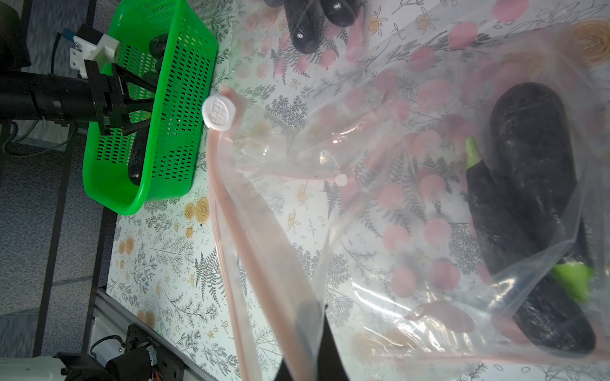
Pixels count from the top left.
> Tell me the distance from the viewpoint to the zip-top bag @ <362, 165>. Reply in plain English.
The zip-top bag @ <362, 165> has a depth from the camera of 26.1 cm.
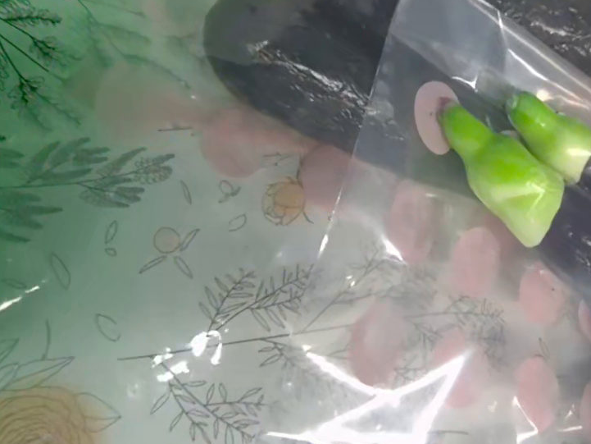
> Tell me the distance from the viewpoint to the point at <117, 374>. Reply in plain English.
The point at <117, 374> has a depth from the camera of 21.5 cm.
